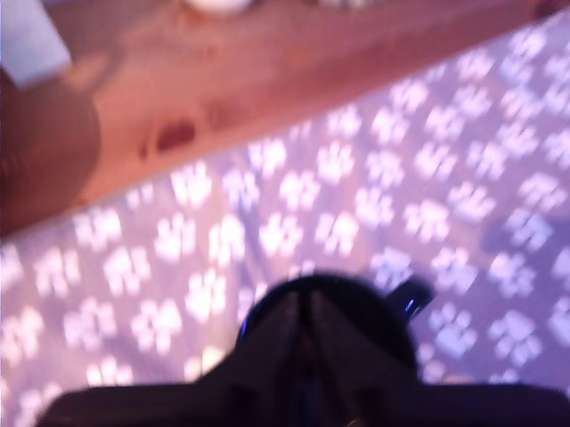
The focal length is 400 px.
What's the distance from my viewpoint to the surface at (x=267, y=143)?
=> It's roughly 340 mm from the lens.
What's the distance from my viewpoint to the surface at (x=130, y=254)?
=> It's roughly 293 mm from the lens.
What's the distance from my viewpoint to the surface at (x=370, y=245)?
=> It's roughly 300 mm from the lens.
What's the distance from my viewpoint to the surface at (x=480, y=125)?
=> It's roughly 352 mm from the lens.
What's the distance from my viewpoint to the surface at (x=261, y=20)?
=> It's roughly 413 mm from the lens.
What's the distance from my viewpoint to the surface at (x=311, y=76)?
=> It's roughly 378 mm from the lens.
